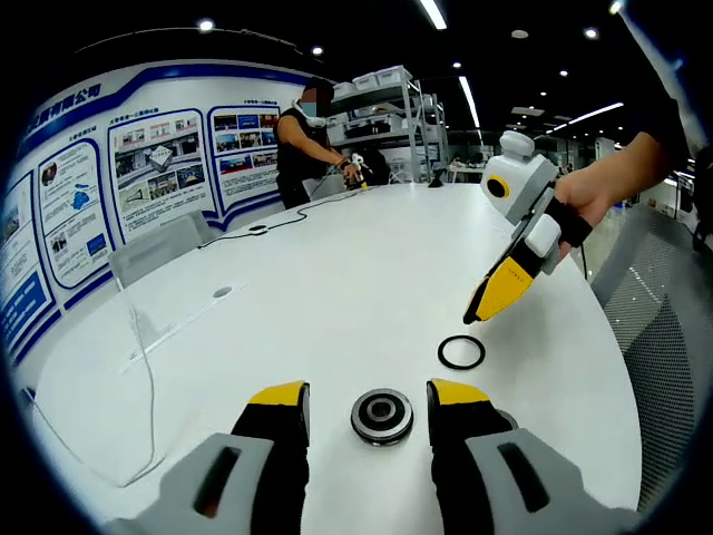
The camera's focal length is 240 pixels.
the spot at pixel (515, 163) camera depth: 17.7 cm
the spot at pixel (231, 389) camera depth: 18.4 cm
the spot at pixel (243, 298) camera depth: 35.4 cm
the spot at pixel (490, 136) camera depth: 473.3 cm
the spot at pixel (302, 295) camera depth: 33.7 cm
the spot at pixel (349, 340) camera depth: 23.9 cm
